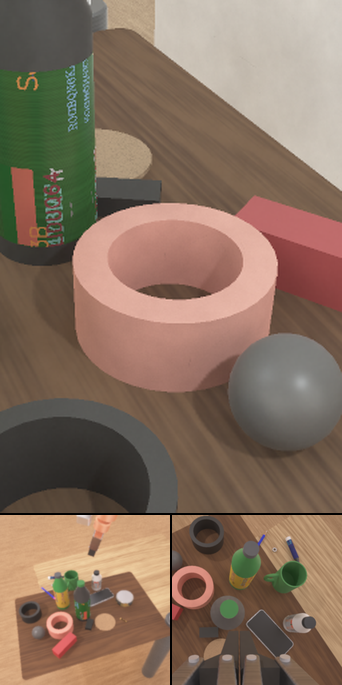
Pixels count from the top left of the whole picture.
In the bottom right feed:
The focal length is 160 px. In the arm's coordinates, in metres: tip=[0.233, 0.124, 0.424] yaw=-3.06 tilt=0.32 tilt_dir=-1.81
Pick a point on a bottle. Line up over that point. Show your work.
Bottle: at (227, 612)
Spot straight below the gripper: (226, 632)
Error right in the image ≈ -0.004 m
Error up in the image ≈ 0.037 m
Image right, in the arm's axes = (cos(yaw), sin(yaw)) = (cos(-3.06), sin(-3.06)) = (-0.997, -0.082)
Image up, in the arm's axes = (-sin(yaw), cos(yaw)) = (0.082, -0.997)
Move = error right × image right + error up × image up = -0.004 × (-0.997, -0.082) + 0.037 × (0.082, -0.997) = (0.007, -0.037) m
Goal = tip + move = (0.233, 0.124) + (0.007, -0.037) = (0.240, 0.087) m
Length of the move = √(0.007² + (-0.037)²) = 0.038 m
Lined up before moving (within 0.02 m)? 0.038 ≥ 0.02, so no
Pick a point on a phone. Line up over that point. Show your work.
Phone: at (269, 634)
Spot straight below the gripper: (226, 632)
Error right in the image ≈ 0.126 m
Error up in the image ≈ -0.006 m
Image right, in the arm's axes = (cos(yaw), sin(yaw)) = (cos(-3.06), sin(-3.06)) = (-0.997, -0.082)
Image up, in the arm's axes = (-sin(yaw), cos(yaw)) = (0.082, -0.997)
Move = error right × image right + error up × image up = 0.126 × (-0.997, -0.082) + (-0.006) × (0.082, -0.997) = (-0.126, -0.004) m
Goal = tip + move = (0.233, 0.124) + (-0.126, -0.004) = (0.107, 0.120) m
Length of the move = √((-0.126)² + (-0.004)²) = 0.126 m
Lined up before moving (within 0.02 m)? 0.126 ≥ 0.02, so no
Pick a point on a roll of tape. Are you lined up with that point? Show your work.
Roll of tape: at (184, 577)
Spot straight below the gripper: (226, 632)
Error right in the image ≈ -0.117 m
Error up in the image ≈ 0.154 m
Image right, in the arm's axes = (cos(yaw), sin(yaw)) = (cos(-3.06), sin(-3.06)) = (-0.997, -0.082)
Image up, in the arm's axes = (-sin(yaw), cos(yaw)) = (0.082, -0.997)
Move = error right × image right + error up × image up = -0.117 × (-0.997, -0.082) + 0.154 × (0.082, -0.997) = (0.129, -0.144) m
Goal = tip + move = (0.233, 0.124) + (0.129, -0.144) = (0.362, -0.020) m
Length of the move = √(0.129² + (-0.144)²) = 0.193 m
Lined up (within 0.02 m)? 0.193 ≥ 0.02, so no
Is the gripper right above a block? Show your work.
Block: at (208, 632)
Spot straight below the gripper: (226, 632)
Error right in the image ≈ -0.049 m
Error up in the image ≈ 0.001 m
Image right, in the arm's axes = (cos(yaw), sin(yaw)) = (cos(-3.06), sin(-3.06)) = (-0.997, -0.082)
Image up, in the arm's axes = (-sin(yaw), cos(yaw)) = (0.082, -0.997)
Move = error right × image right + error up × image up = -0.049 × (-0.997, -0.082) + 0.001 × (0.082, -0.997) = (0.049, 0.003) m
Goal = tip + move = (0.233, 0.124) + (0.049, 0.003) = (0.282, 0.127) m
Length of the move = √(0.049² + 0.003²) = 0.049 m
Lined up (within 0.02 m)? 0.049 ≥ 0.02, so no
